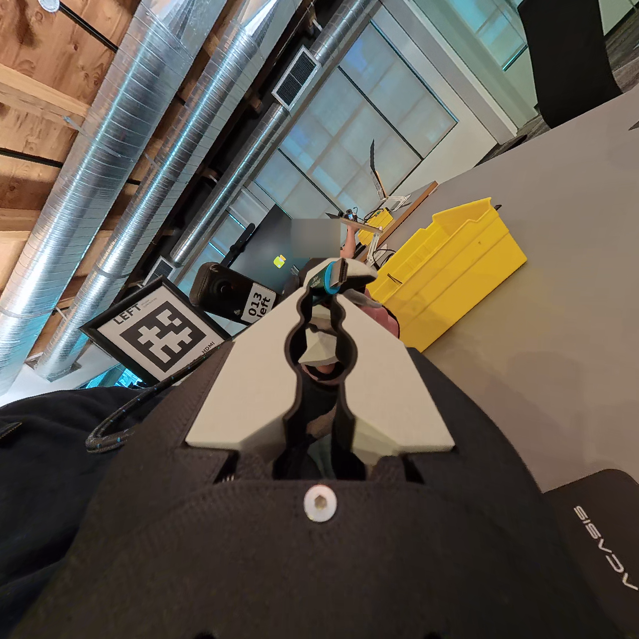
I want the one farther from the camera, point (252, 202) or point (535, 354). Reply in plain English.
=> Probably point (252, 202).
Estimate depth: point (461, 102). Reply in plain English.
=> Close to 418 cm.
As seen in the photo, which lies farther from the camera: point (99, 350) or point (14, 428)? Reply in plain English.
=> Point (99, 350).
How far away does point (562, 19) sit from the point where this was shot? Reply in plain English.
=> The camera is 79 cm from point (562, 19).
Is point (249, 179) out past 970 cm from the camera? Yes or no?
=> No
